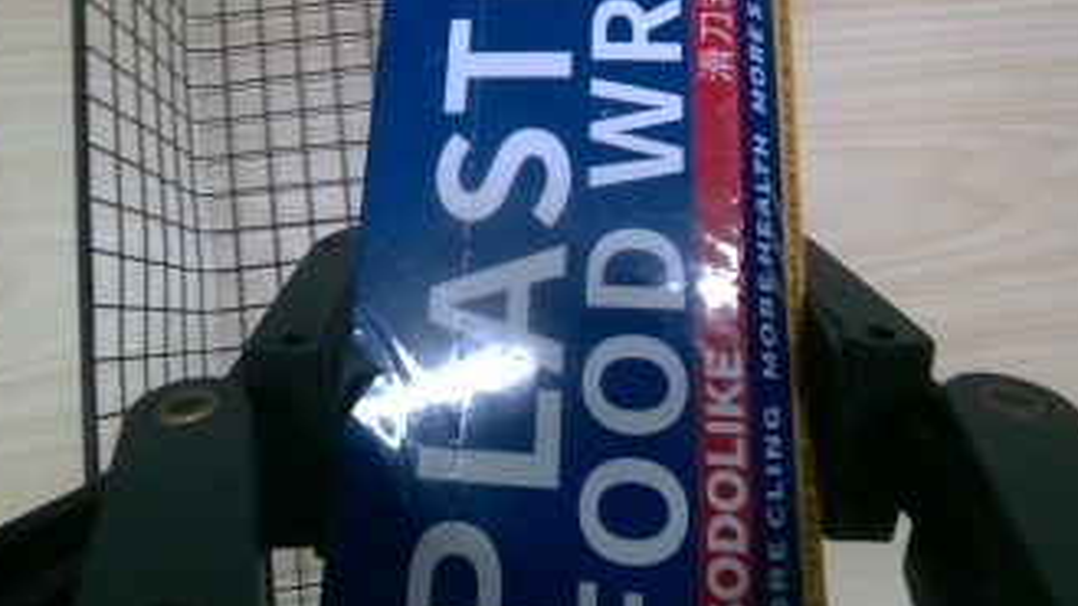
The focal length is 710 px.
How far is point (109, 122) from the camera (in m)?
0.250
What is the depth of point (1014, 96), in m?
0.262
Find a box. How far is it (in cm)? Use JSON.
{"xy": [578, 483], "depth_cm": 6.9}
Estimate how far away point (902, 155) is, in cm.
25.7
